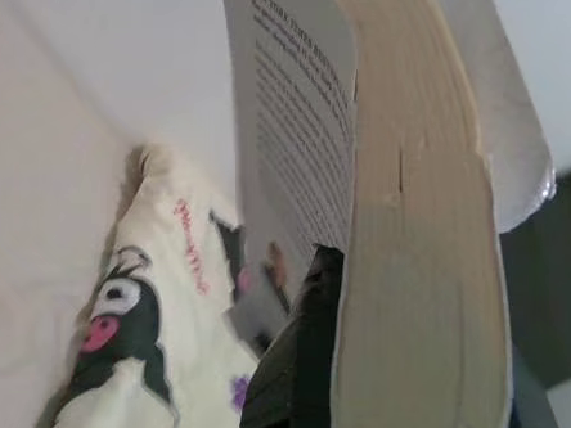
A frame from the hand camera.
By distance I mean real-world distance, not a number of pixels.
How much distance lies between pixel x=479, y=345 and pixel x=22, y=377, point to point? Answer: 471 mm
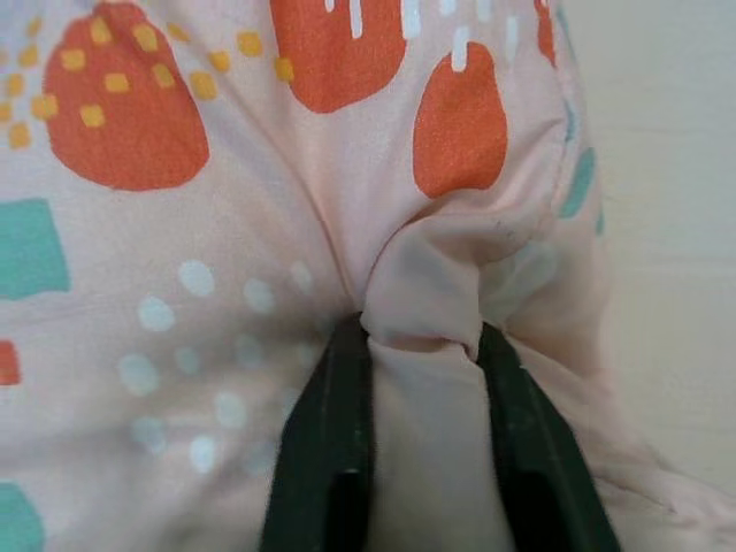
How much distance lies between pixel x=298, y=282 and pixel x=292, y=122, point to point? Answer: 32 mm
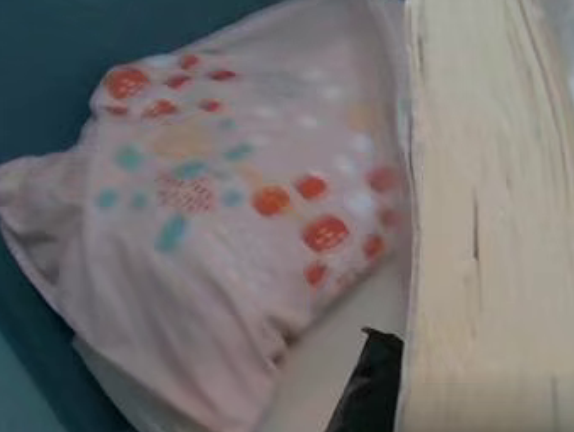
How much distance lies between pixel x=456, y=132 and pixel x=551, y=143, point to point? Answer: 12 mm
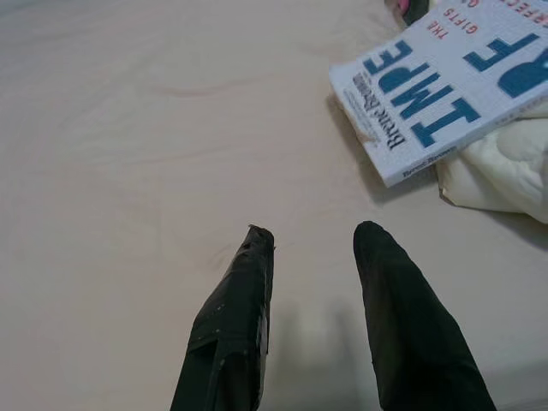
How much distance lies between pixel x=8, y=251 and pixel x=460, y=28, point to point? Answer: 460 mm
